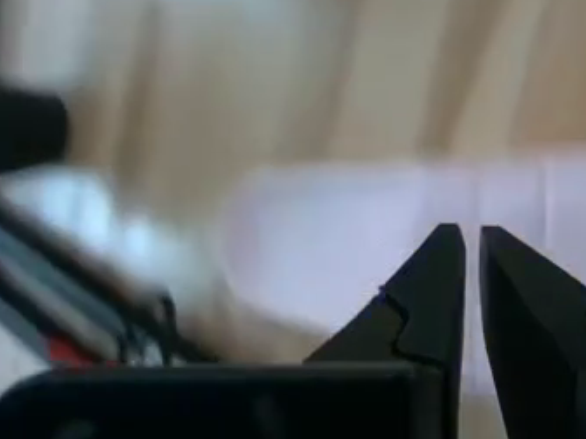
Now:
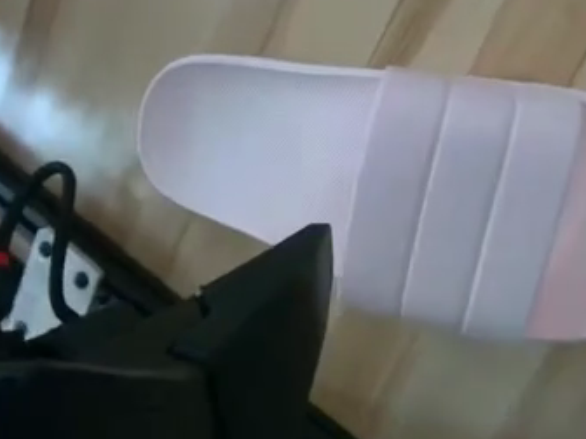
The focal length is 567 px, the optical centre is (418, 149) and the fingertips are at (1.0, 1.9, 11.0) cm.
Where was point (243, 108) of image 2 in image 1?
[309, 211]
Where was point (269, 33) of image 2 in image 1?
[324, 136]
